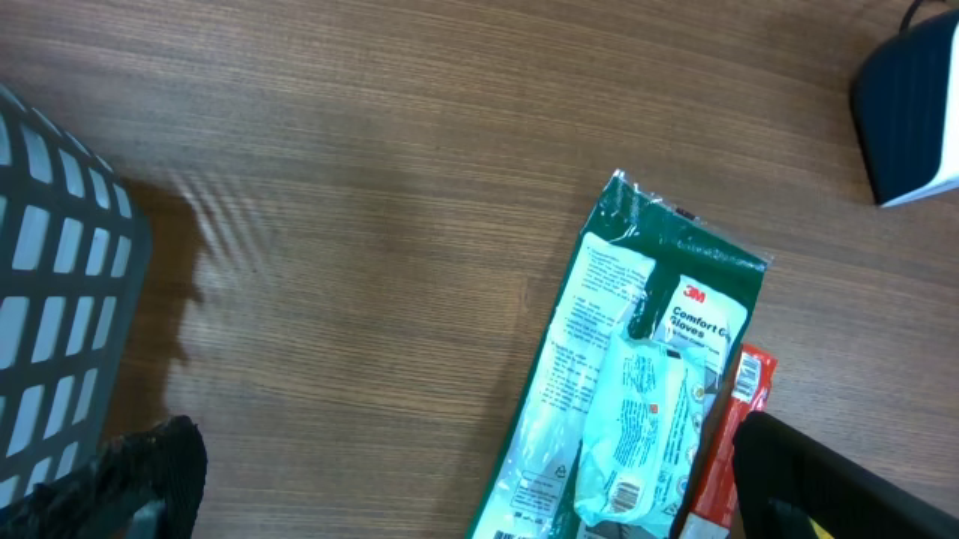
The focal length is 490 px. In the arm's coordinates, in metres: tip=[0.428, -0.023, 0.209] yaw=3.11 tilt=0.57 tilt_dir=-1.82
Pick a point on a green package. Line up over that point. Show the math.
Green package: pixel (654, 267)
Where the gripper would land: (429, 357)
Gap right in the picture ≈ 0.147 m
Gap up in the picture ≈ 0.062 m
Picture right, in the arm's axes = (cos(yaw), sin(yaw)) = (cos(3.11), sin(3.11)) = (-1.000, 0.032)
Picture up, in the arm's axes = (-sin(yaw), cos(yaw)) = (-0.032, -1.000)
Move = gap right * picture right + gap up * picture up = 0.147 * (-1.000, 0.032) + 0.062 * (-0.032, -1.000) = (-0.149, -0.057) m
Target = tip + move = (0.428, -0.023) + (-0.149, -0.057) = (0.279, -0.080) m
Length of the move = sqrt((-0.149)^2 + (-0.057)^2) = 0.160 m
Lined up to begin with (within 0.02 m)? 0.160 >= 0.02, so no
